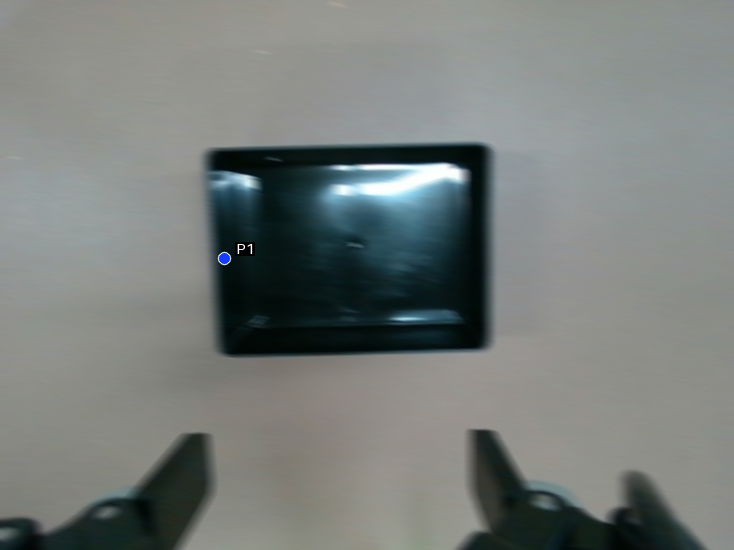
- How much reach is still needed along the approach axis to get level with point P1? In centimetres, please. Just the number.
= 38.5
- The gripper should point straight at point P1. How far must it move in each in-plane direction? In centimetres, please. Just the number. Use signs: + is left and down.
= (16.3, -3.8)
